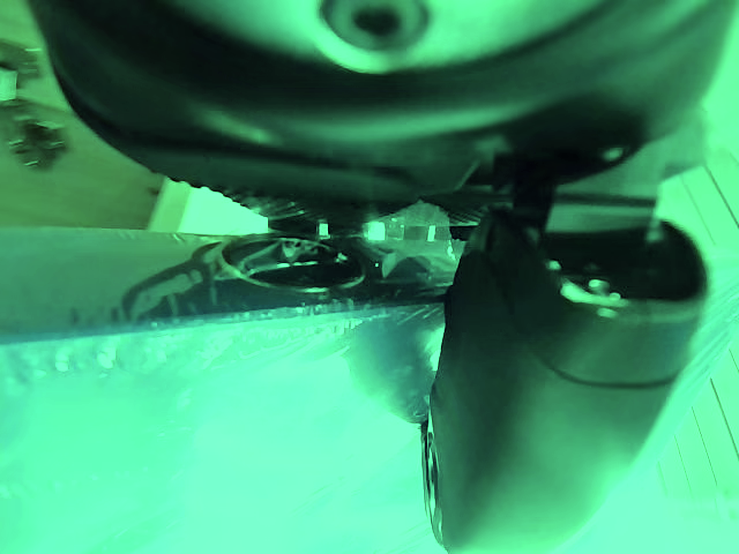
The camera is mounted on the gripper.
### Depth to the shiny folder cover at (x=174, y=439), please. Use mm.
67 mm

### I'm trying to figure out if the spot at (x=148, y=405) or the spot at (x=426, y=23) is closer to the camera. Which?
The spot at (x=426, y=23)

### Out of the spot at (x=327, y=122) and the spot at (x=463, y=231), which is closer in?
The spot at (x=327, y=122)

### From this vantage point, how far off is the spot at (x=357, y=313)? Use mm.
69 mm

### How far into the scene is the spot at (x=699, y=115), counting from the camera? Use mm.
53 mm

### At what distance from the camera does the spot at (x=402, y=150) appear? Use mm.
51 mm

